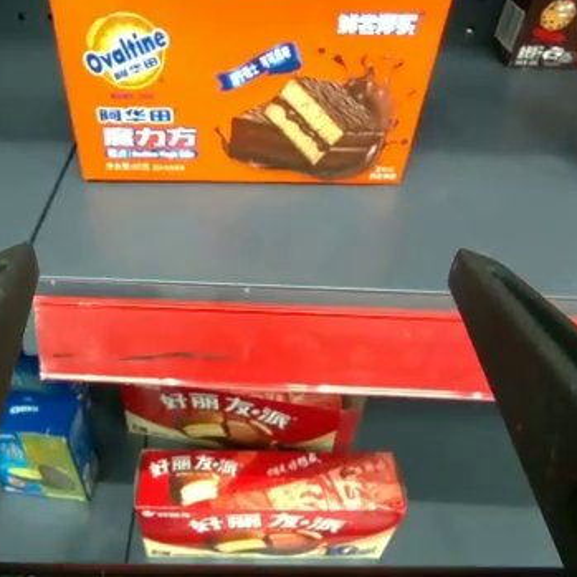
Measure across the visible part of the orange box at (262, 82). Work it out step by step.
Real size ≈ 17.2 cm
Opposite edges: (65, 82), (427, 82)
Size in pixels = 427 - 65 = 362 px
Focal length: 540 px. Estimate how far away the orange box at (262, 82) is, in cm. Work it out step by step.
Distance from the camera = focal length × real size / size in pixels = 540 × 17.2 / 362 = 25.7 cm
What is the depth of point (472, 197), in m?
0.285
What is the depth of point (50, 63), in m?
0.419
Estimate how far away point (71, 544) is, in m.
0.541
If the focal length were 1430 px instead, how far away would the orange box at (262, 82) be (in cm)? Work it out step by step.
Distance from the camera = focal length × real size / size in pixels = 1430 × 17.2 / 362 = 67.9 cm
